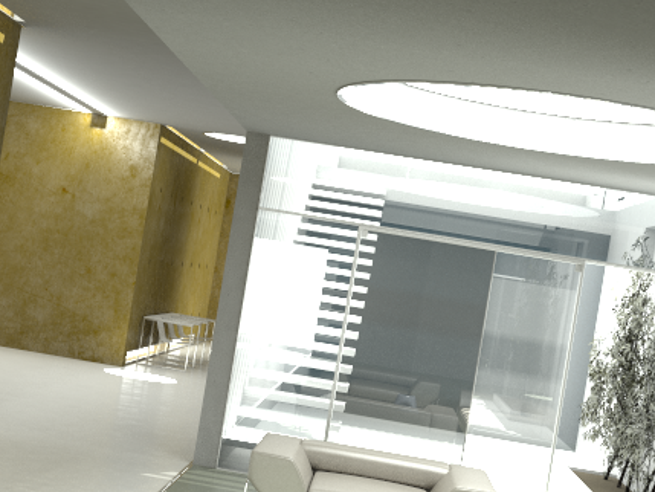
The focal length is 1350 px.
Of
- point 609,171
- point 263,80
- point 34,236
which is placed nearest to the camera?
point 263,80

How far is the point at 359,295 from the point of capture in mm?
10724

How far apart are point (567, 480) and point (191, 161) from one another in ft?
32.0

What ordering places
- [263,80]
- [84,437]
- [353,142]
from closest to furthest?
[263,80] < [353,142] < [84,437]

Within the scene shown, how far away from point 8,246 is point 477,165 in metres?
9.29

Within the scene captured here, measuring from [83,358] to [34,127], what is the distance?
318 cm

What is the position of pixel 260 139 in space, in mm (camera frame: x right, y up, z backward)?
(-540, 846, -10829)

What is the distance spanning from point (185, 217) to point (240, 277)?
35.4ft

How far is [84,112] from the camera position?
18121 mm

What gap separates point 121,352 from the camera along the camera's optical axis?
59.1 feet

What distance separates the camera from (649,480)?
11796 mm

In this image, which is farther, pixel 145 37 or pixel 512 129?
pixel 145 37

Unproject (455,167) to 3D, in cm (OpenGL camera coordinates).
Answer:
(101, 62, -1076)

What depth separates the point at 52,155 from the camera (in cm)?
1813

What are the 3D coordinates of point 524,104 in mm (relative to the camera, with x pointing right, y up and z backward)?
(1275, 915, -8870)

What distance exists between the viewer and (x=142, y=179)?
18075mm

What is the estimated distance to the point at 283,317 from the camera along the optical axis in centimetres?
1078

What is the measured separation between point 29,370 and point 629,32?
470 inches

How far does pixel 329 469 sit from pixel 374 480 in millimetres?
313

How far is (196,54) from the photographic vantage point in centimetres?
706

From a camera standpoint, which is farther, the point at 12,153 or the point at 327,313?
the point at 12,153

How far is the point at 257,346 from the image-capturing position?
1078 centimetres

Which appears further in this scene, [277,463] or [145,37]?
[145,37]
